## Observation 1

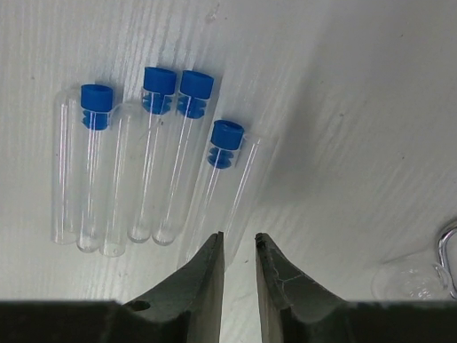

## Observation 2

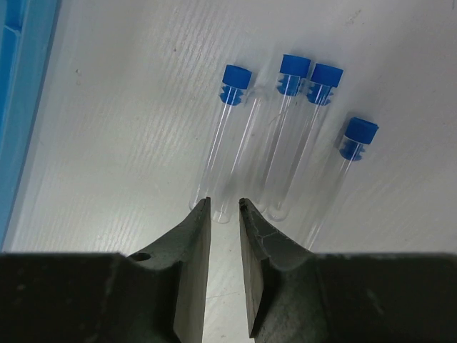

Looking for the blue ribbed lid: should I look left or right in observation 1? left
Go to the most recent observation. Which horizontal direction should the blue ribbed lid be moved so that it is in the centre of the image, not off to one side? left
